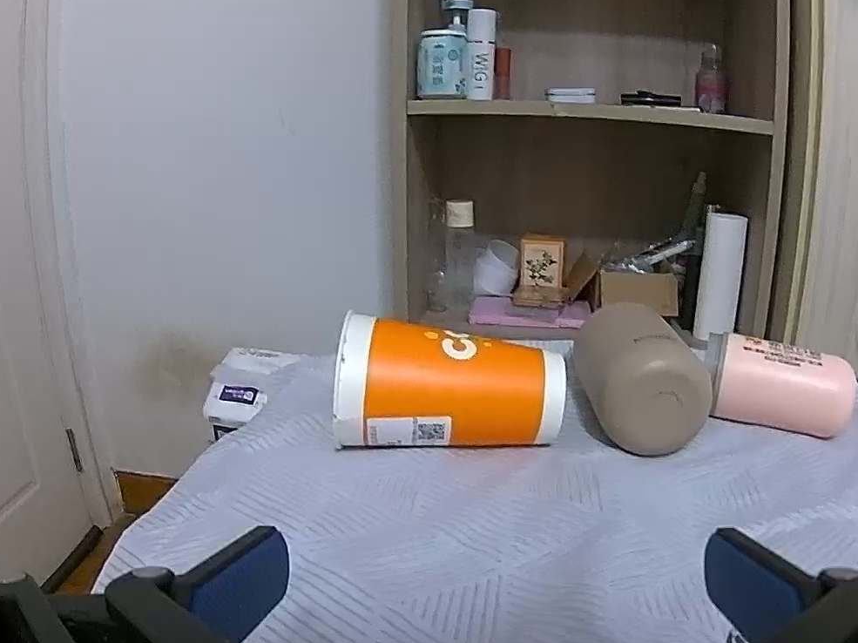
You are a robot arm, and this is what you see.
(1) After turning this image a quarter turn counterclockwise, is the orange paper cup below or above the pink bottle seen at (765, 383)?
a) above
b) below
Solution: b
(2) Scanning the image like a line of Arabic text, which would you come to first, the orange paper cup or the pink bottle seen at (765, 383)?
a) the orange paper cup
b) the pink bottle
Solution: b
